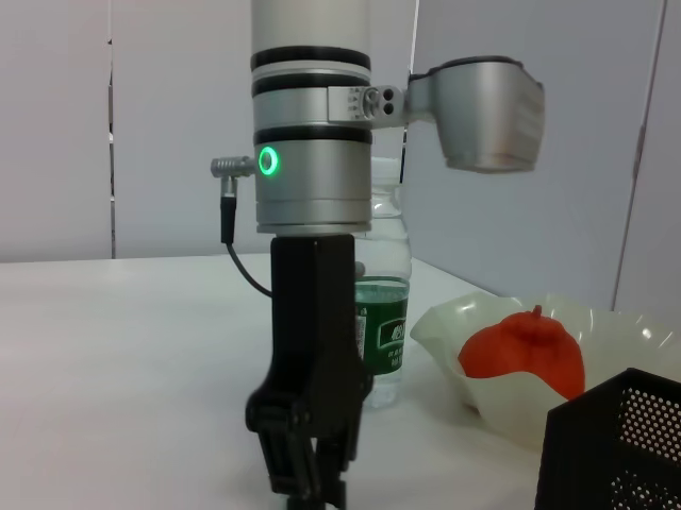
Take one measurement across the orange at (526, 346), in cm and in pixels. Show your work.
Physical size: about 7.7 cm
Opposite edges: (473, 335), (582, 359)
Size in pixels = sqrt((582 - 473)^2 + (359 - 335)^2) = 112 px
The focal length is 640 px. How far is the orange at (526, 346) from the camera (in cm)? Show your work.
Depth = focal length * physical size / size in pixels = 640 * 7.7 / 112 = 44.0 cm
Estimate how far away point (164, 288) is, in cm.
71.1
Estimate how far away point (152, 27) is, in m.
0.79
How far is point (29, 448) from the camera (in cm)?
38.2
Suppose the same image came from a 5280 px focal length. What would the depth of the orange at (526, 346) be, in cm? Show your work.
Depth = focal length * physical size / size in pixels = 5280 * 7.7 / 112 = 363.0 cm
